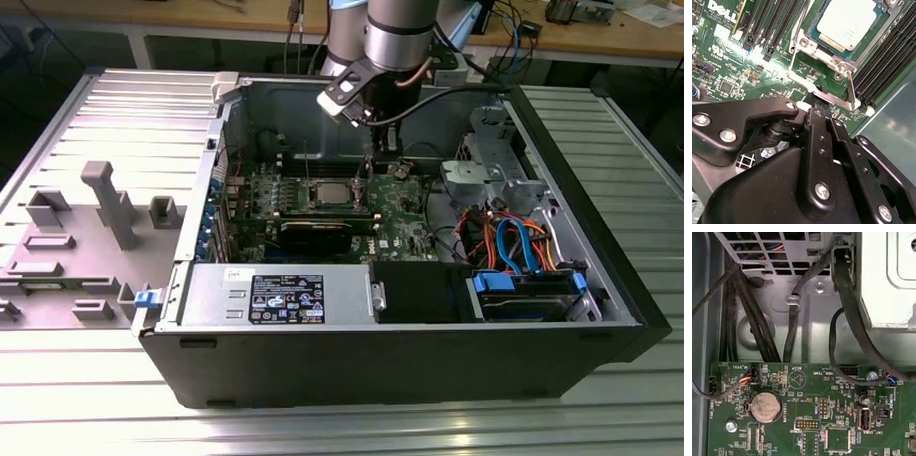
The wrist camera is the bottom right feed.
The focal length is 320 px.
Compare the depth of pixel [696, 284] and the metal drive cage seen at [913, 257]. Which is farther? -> Pixel [696, 284]
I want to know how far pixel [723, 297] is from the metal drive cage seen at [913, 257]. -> About 14.8 centimeters
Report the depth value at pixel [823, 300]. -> About 23.4 centimeters
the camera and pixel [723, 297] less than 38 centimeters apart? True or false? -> True
